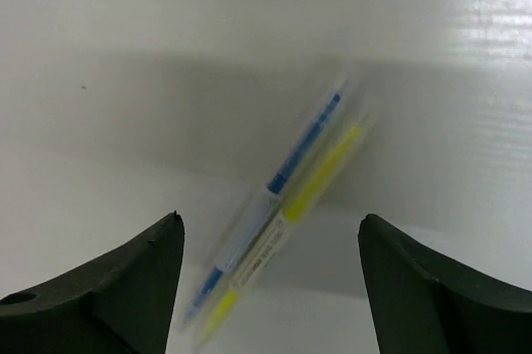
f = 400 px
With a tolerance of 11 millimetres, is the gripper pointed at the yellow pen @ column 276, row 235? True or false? False
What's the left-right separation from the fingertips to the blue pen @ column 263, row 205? Estimate: 3 millimetres left.
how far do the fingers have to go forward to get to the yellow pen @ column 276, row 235 Around 8 millimetres forward.
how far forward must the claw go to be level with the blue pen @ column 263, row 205 I'd say 15 millimetres.
